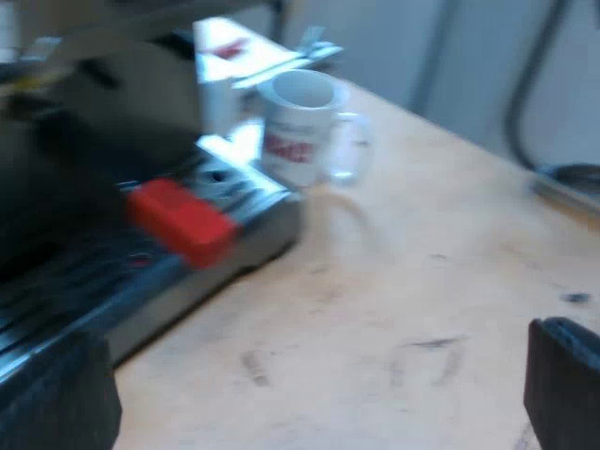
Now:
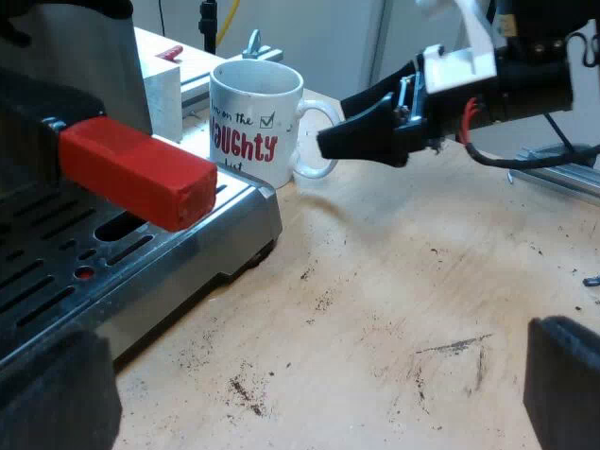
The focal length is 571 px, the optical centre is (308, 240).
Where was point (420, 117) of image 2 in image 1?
moved
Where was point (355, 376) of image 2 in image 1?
[345, 361]
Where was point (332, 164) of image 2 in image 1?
[360, 170]
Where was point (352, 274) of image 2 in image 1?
[360, 272]
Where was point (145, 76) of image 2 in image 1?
[205, 80]
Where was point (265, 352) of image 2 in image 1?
[276, 333]
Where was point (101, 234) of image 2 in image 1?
hidden
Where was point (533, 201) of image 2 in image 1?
[541, 216]
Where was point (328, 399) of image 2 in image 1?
[320, 377]
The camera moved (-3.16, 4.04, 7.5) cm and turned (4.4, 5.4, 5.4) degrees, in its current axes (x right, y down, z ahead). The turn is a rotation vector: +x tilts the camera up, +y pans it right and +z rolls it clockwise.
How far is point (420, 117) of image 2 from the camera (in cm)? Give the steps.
In image 1: it moved, so can't triangulate
Depth by eye ≈ 39.9 cm
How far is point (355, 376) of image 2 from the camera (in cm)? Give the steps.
In image 1: (345, 361)
Lens distortion: small
Without the rotation = (345, 361) rotated by (-4.4, -5.4, -5.4) degrees = (305, 406)
Shift in x = 305 - 355 = -50 px
Pixels from centre = 305 - 308 = -3 px
Depth = (focal length · move right - pixels from centre · move ahead) / shift = (571 · (-3.16) - (-3) · 7.5) / (-50) = (-1804.36 - (-22.5)) / (-50) = -1781.86 / (-50) = 35.6 cm
